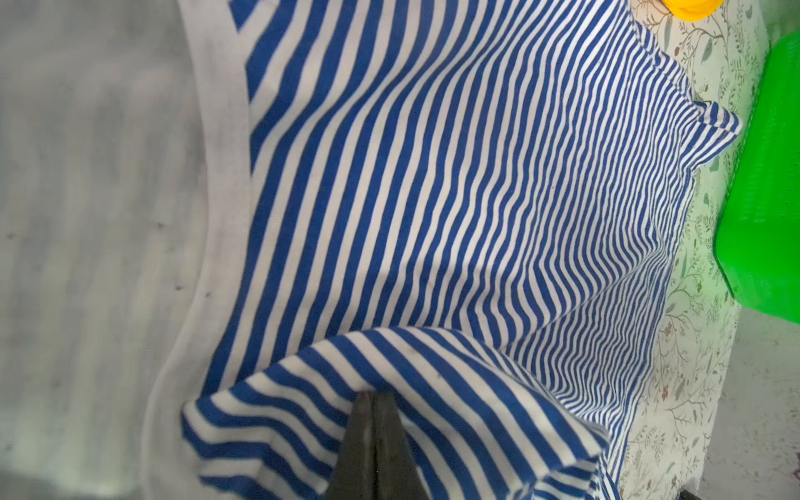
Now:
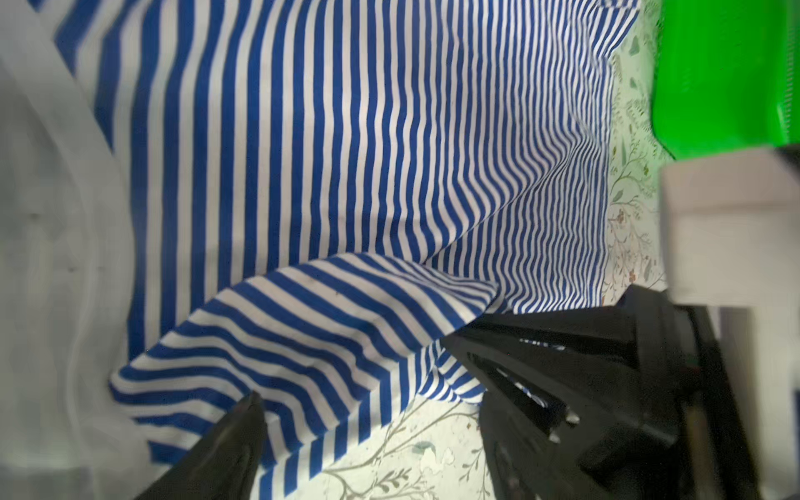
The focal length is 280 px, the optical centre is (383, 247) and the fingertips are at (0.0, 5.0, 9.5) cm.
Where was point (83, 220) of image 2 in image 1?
[204, 241]
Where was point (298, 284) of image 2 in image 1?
[399, 352]
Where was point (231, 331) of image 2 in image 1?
[317, 387]
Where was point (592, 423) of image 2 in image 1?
out of view
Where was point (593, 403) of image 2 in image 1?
out of view
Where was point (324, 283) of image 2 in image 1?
[426, 360]
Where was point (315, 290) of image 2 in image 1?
[415, 364]
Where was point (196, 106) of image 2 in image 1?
[333, 145]
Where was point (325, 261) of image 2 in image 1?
[423, 332]
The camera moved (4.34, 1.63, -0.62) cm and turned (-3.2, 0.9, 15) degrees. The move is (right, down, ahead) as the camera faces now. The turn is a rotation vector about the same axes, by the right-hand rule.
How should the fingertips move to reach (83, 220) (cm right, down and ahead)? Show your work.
Same point in image 1: (204, 241)
Lens distortion: small
With the camera's turn undone = (204, 241) rotated by (3.2, -0.9, -15) degrees = (201, 273)
Shift in x = 201 - 83 = 118 px
Pixels from centre = 201 - 383 = -182 px
Depth = (focal length * move right - pixels from centre * move ahead) / shift = (280 * 4.34 - (-182) * (-0.62)) / 118 = (1215.2 - 112.84) / 118 = 1102.36 / 118 = 9.3 cm
Right of the camera = (x - centre x) * depth / focal length = (83 - 383) * 9.3 / 280 = -10.0 cm
Down from the camera = (y - centre y) * depth / focal length = (220 - 247) * 9.3 / 280 = -0.9 cm
From the fingertips = (right, down, depth) - fingertips = (-10.0, -0.9, 9.3) - (0.0, 5.0, 9.5) = (-10.0, -5.9, -0.2) cm
Between the fingers? no
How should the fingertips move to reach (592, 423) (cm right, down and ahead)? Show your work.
Same point in image 1: out of view, so can't triangulate
Estimated depth: about 10.2 cm
Right of the camera: about 7.7 cm
Down from the camera: about 6.0 cm
From the fingertips = (right, down, depth) - fingertips = (7.7, 6.0, 10.2) - (0.0, 5.0, 9.5) = (7.7, 1.0, 0.7) cm
Between the fingers? no
